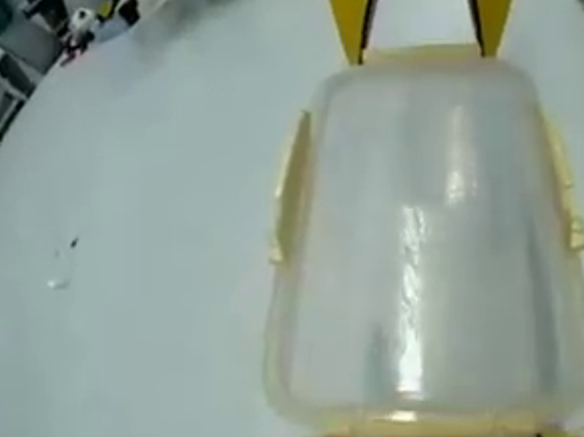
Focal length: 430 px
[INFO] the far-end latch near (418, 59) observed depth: 20.4 cm.
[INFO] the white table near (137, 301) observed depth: 37.2 cm.
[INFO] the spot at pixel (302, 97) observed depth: 43.5 cm.
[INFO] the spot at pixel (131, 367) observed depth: 33.6 cm.
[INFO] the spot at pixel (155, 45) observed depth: 70.6 cm.
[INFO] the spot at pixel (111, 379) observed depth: 33.9 cm.
